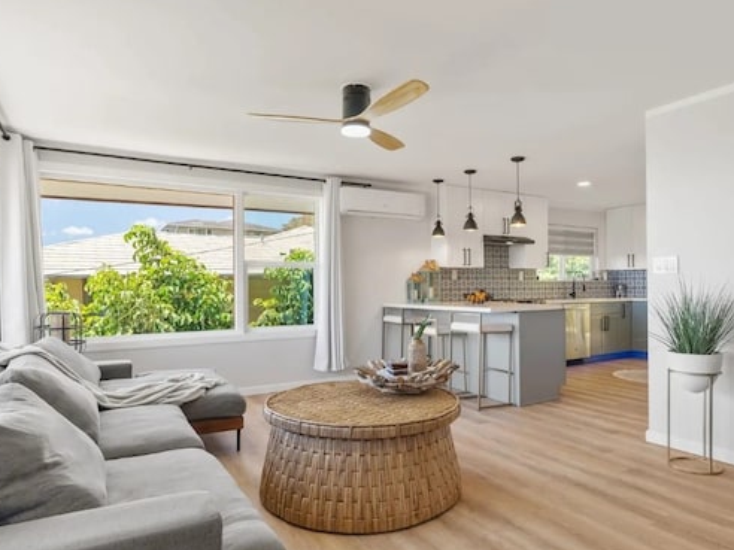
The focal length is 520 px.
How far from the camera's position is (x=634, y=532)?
2.36 m

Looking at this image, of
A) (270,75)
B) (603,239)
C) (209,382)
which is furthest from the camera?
(603,239)

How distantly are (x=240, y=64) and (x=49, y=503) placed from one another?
7.82 feet

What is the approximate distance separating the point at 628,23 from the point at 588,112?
1.34 m

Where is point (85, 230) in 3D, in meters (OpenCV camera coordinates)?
(-2.59, -0.41, 4.92)

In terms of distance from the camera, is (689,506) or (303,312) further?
(303,312)

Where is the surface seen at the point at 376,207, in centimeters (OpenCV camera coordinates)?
(12, -77, 602)

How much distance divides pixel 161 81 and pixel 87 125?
1.27m

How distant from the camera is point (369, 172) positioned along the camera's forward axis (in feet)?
19.1

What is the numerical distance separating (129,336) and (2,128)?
2.01 meters

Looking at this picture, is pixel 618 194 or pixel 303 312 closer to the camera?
pixel 303 312

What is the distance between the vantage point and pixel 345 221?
6.10 metres

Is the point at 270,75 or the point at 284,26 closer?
the point at 284,26

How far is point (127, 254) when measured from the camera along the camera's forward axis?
5074 millimetres

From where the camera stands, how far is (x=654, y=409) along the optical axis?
12.1ft

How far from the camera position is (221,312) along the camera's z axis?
551 cm

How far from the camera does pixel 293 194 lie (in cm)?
581

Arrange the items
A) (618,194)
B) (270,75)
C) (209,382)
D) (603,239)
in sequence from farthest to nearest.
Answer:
1. (603,239)
2. (618,194)
3. (209,382)
4. (270,75)

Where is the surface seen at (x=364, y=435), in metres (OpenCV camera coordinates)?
(-0.01, 0.73, 2.38)

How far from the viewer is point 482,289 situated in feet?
24.1

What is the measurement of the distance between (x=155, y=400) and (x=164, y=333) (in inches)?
79.0

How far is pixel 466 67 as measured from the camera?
2986 mm

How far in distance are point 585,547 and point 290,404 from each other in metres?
1.55
